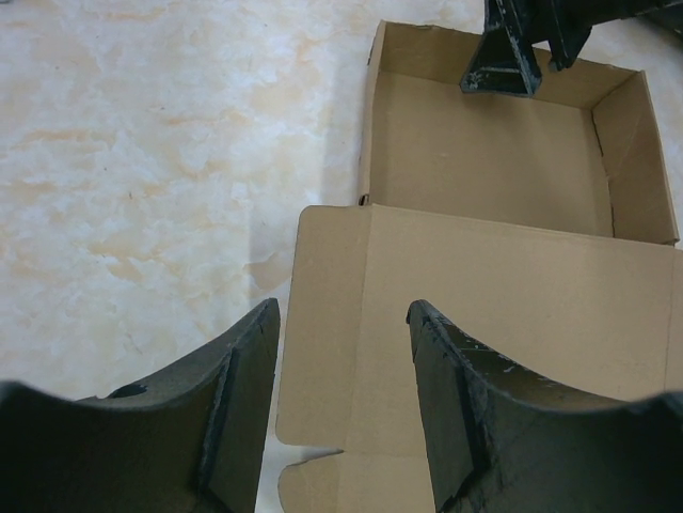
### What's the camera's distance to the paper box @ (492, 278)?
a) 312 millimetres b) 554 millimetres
a) 312 millimetres

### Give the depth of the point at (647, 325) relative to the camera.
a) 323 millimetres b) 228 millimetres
a) 323 millimetres

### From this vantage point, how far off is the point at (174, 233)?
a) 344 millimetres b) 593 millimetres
a) 344 millimetres

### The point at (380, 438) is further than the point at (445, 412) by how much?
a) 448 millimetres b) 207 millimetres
b) 207 millimetres

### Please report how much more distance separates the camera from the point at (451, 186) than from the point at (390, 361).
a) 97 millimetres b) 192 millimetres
a) 97 millimetres

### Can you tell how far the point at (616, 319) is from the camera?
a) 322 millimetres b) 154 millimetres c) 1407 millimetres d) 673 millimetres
a) 322 millimetres

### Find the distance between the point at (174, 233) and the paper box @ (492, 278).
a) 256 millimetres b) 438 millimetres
a) 256 millimetres

